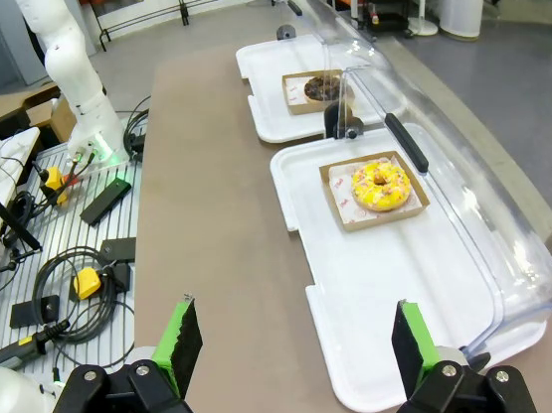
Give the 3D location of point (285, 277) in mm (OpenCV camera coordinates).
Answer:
(14, 102, 514)

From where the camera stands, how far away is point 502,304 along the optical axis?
0.862 ft

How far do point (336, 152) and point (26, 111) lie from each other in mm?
2398

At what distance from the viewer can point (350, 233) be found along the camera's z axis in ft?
1.765

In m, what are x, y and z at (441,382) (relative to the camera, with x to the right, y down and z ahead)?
(0.045, 0.049, 0.084)

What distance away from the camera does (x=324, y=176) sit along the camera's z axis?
1.962ft

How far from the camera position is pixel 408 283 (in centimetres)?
47.1

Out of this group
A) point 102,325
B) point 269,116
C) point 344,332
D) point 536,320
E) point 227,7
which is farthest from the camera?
point 227,7

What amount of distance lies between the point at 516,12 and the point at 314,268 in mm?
4637

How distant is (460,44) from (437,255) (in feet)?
9.900

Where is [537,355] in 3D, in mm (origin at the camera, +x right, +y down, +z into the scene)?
(353, 202, 367)

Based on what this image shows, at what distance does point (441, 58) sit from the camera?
2546 millimetres

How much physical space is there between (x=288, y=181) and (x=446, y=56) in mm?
2652

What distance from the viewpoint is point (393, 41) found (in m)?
2.784

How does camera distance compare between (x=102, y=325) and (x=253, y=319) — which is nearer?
(x=253, y=319)

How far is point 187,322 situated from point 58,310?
2.404 ft

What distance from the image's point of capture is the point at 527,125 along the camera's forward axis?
6.314ft

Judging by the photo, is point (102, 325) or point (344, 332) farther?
point (102, 325)

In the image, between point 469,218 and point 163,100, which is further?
point 163,100

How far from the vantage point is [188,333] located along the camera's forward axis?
0.403 feet

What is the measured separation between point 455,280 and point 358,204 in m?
0.194

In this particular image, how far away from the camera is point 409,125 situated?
1.300ft

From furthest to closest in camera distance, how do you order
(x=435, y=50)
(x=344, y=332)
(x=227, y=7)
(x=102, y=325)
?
1. (x=227, y=7)
2. (x=435, y=50)
3. (x=102, y=325)
4. (x=344, y=332)
